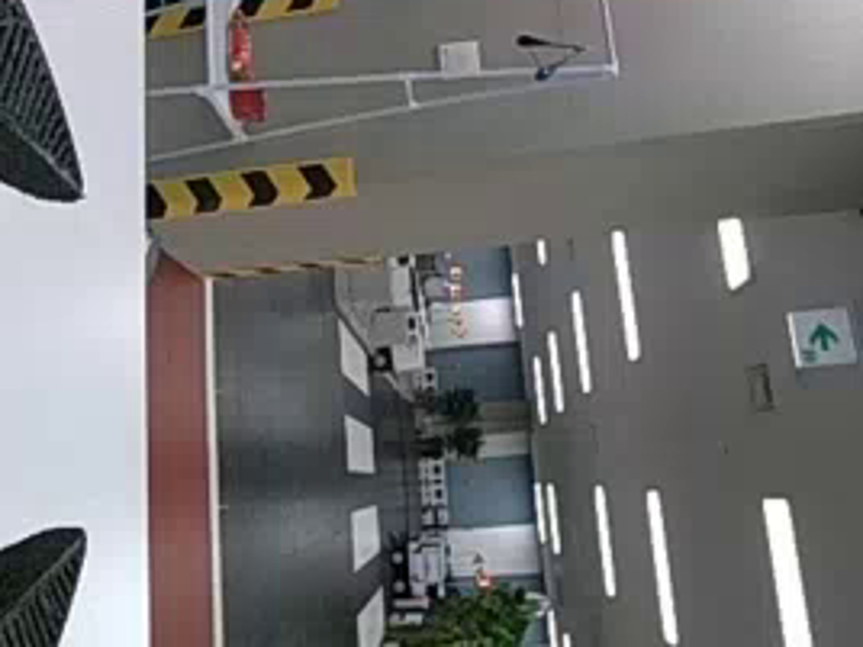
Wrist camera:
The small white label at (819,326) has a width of 0.23 m.
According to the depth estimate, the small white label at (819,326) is 2.78 m from the camera.
